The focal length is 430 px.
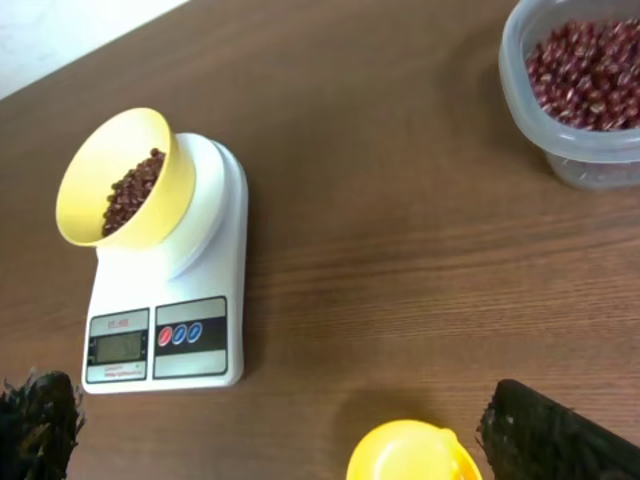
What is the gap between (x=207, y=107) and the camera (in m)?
0.445

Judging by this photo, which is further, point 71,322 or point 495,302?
point 71,322

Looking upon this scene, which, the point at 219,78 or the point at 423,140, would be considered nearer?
the point at 423,140

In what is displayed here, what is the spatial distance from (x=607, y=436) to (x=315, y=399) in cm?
22.5

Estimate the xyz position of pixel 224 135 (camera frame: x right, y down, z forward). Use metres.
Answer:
(-0.093, -0.102, 0.416)

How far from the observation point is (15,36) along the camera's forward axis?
0.579m

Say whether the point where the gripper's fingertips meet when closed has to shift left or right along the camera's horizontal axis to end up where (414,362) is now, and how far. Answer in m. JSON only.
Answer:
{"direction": "right", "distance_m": 0.064}

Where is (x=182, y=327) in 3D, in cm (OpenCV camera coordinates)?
(-10.4, 6.5, 31.7)

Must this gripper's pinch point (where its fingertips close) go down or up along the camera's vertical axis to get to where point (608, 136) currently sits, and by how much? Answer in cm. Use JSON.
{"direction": "up", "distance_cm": 8.0}

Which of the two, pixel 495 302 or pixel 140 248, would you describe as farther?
pixel 140 248

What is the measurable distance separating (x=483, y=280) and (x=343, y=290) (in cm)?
8.9

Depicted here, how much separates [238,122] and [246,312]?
7.64 inches

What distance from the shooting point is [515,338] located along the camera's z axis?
0.249 meters

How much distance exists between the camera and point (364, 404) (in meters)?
0.265

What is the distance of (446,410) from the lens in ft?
0.812

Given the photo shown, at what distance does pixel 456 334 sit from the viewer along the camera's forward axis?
26.2 centimetres

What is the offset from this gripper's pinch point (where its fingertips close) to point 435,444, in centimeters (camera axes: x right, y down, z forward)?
(6.4, 6.6, 12.3)

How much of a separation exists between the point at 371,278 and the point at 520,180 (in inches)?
4.43

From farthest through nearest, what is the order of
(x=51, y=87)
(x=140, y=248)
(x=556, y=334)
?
(x=51, y=87)
(x=140, y=248)
(x=556, y=334)

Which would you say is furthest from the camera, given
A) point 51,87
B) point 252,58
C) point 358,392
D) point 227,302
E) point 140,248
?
point 51,87

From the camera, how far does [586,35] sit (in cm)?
25.2

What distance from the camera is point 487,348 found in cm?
25.2

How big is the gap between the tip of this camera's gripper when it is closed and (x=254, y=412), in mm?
216

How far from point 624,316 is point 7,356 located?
1.698 ft

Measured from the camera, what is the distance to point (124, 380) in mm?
325

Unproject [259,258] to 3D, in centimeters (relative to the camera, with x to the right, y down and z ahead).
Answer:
(-4.8, 1.4, 34.0)

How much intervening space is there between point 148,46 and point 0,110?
13.00 inches
